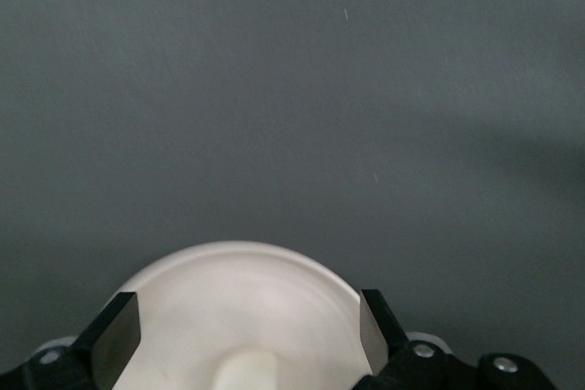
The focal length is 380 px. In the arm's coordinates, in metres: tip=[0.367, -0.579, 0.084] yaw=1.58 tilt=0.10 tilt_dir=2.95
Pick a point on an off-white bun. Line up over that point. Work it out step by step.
Off-white bun: pixel (252, 379)
Where the gripper would land: (257, 269)
Gap right in the picture ≈ -0.004 m
Gap up in the picture ≈ -0.073 m
Picture right, in the arm's axes = (cos(yaw), sin(yaw)) = (cos(1.58), sin(1.58)) = (-0.009, 1.000)
Picture up, in the arm's axes = (-sin(yaw), cos(yaw)) = (-1.000, -0.009)
Move = gap right × picture right + gap up × picture up = -0.004 × (-0.009, 1.000) + (-0.073) × (-1.000, -0.009) = (0.073, -0.003) m
Target = tip + move = (0.367, -0.579) + (0.073, -0.003) = (0.440, -0.582) m
Length of the move = √(0.073² + (-0.003)²) = 0.073 m
Already lined up (within 0.02 m)? 0.073 ≥ 0.02, so no
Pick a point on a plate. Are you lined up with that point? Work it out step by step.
Plate: pixel (233, 285)
Where the gripper would land: (257, 269)
Gap right in the picture ≈ -0.015 m
Gap up in the picture ≈ -0.011 m
Picture right, in the arm's axes = (cos(yaw), sin(yaw)) = (cos(1.58), sin(1.58)) = (-0.009, 1.000)
Picture up, in the arm's axes = (-sin(yaw), cos(yaw)) = (-1.000, -0.009)
Move = gap right × picture right + gap up × picture up = -0.015 × (-0.009, 1.000) + (-0.011) × (-1.000, -0.009) = (0.011, -0.015) m
Target = tip + move = (0.367, -0.579) + (0.011, -0.015) = (0.378, -0.594) m
Length of the move = √(0.011² + (-0.015)²) = 0.019 m
Lined up (within 0.02 m)? 0.019 < 0.02, so yes
